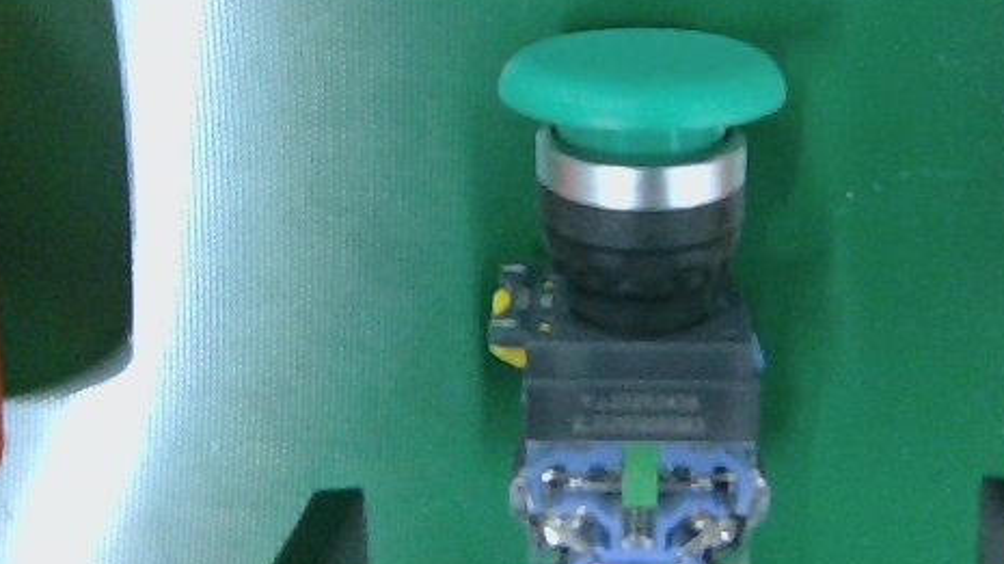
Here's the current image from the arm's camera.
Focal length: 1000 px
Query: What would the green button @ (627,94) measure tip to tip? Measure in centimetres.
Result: Approximately 3.9 cm
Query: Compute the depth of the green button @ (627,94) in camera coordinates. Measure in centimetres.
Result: Approximately 13.1 cm
